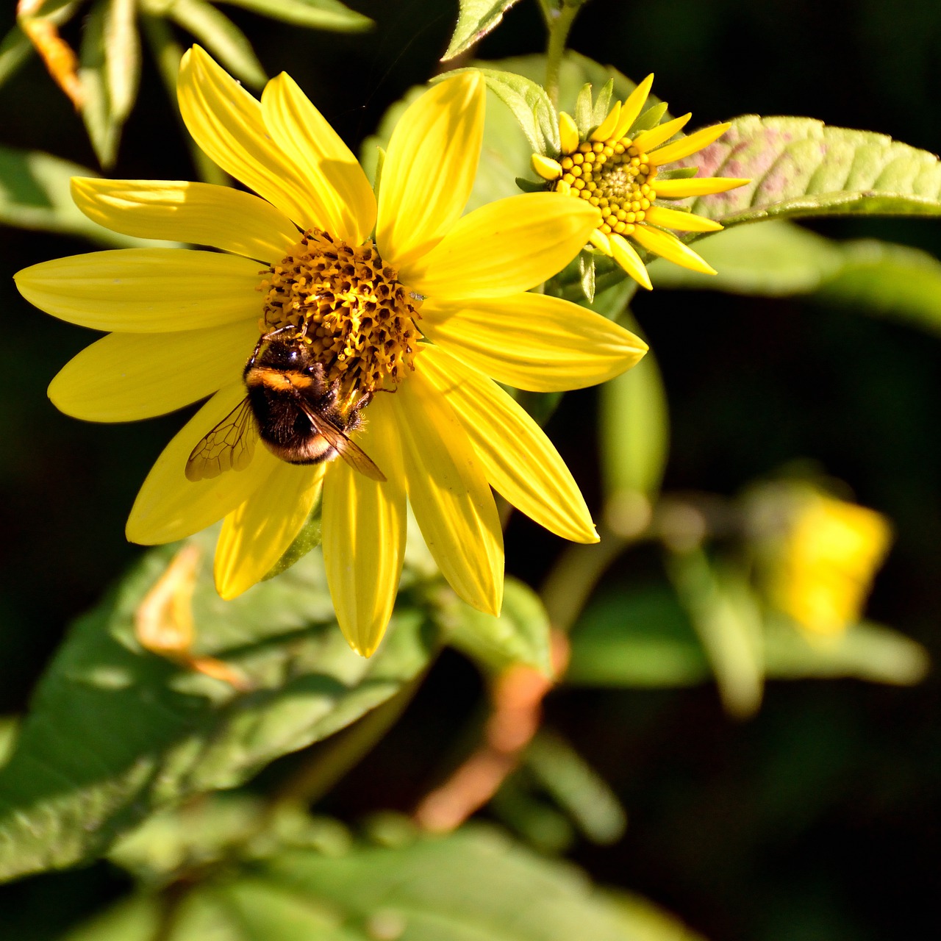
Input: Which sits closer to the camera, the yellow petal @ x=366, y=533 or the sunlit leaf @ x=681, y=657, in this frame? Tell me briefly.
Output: the yellow petal
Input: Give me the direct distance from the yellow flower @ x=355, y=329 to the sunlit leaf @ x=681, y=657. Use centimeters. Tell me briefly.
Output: About 10.0 centimetres.
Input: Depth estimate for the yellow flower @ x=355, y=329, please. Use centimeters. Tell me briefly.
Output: Roughly 15.9 centimetres from the viewpoint.
